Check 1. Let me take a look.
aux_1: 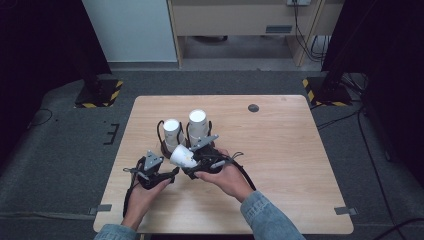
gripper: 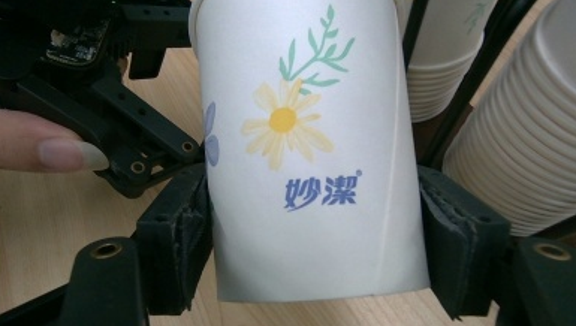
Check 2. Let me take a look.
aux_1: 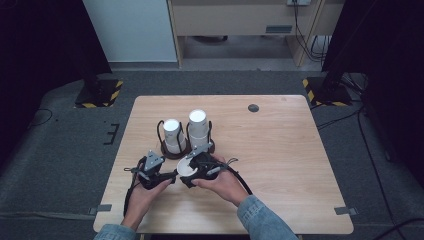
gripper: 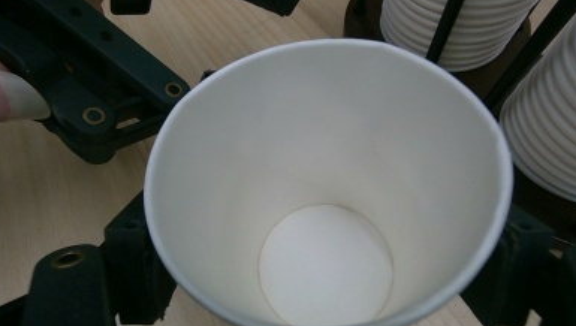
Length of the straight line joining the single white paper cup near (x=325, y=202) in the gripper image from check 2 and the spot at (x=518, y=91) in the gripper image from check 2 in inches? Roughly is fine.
~4 inches

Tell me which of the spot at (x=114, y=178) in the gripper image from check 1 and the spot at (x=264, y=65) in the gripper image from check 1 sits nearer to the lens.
Should be the spot at (x=264, y=65) in the gripper image from check 1.

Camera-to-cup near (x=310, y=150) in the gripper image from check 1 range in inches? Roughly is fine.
Its depth is about 3 inches.

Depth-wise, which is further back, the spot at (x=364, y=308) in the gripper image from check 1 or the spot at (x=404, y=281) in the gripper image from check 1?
It's the spot at (x=364, y=308) in the gripper image from check 1.

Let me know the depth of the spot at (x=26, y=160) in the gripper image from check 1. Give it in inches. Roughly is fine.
About 5 inches.

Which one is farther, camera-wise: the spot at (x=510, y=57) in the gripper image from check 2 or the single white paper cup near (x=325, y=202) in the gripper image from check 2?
The spot at (x=510, y=57) in the gripper image from check 2, I'd say.

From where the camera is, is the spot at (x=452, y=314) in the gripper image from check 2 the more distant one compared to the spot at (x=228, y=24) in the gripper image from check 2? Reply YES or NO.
NO.

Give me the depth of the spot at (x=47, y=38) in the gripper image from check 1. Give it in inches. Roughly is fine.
Approximately 5 inches.

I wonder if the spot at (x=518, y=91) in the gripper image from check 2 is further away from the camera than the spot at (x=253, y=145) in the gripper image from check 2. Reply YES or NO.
YES.

